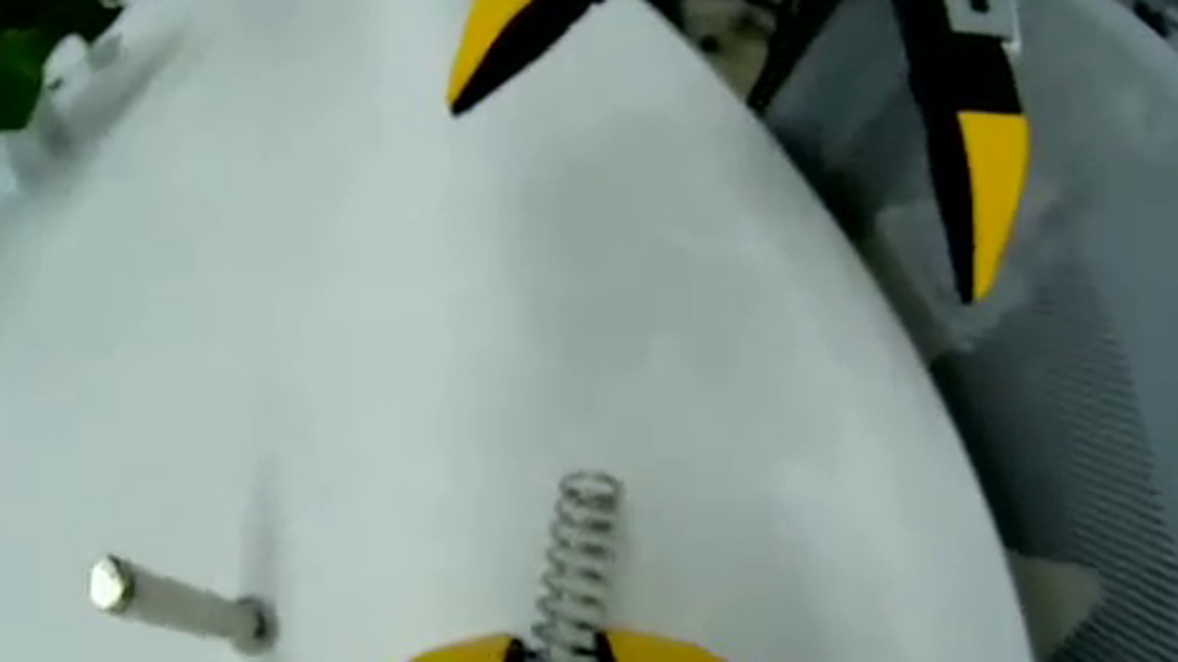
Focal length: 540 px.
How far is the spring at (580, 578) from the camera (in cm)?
13.1
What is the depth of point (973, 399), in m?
0.146
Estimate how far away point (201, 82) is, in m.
0.308
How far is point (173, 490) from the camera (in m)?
0.142
